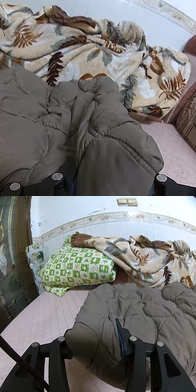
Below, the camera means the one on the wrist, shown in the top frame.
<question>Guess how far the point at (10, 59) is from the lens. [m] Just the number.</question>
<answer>0.419</answer>
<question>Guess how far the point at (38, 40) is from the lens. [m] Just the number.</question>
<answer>0.486</answer>
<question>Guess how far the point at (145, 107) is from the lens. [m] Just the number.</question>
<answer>0.485</answer>
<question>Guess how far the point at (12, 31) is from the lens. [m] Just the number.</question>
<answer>0.420</answer>
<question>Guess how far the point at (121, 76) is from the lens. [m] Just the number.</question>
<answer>0.482</answer>
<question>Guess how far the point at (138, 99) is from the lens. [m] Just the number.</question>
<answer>0.482</answer>
